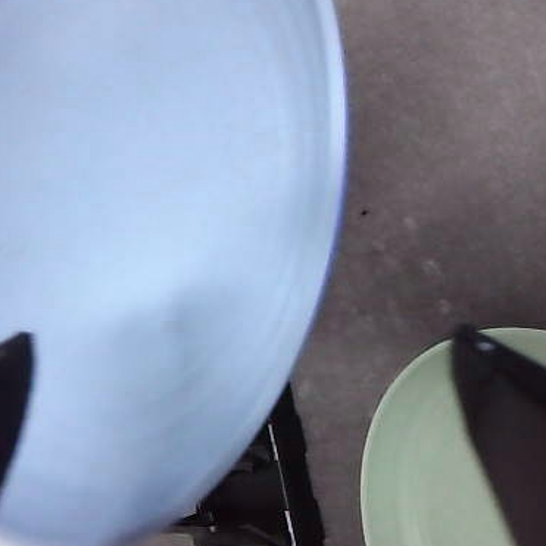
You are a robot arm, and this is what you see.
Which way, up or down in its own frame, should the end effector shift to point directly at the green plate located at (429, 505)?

down

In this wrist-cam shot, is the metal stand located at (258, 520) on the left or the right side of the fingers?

right

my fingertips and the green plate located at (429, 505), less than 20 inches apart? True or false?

True

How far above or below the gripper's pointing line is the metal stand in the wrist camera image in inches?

10.5 down

